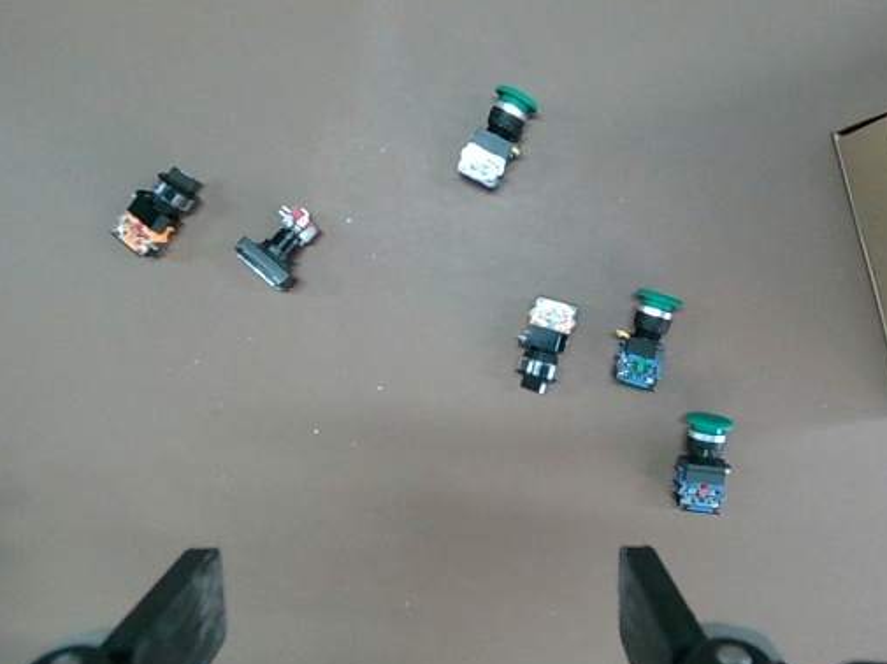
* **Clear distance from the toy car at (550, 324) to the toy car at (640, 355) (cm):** 3.7 cm
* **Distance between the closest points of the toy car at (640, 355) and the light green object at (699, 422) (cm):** 3.6 cm
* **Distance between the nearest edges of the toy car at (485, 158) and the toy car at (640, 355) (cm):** 14.3 cm
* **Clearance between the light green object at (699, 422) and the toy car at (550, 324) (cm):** 10.7 cm
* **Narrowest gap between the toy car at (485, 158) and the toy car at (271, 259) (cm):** 12.6 cm
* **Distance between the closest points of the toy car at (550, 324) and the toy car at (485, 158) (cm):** 9.4 cm
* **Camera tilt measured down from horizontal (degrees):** 84°
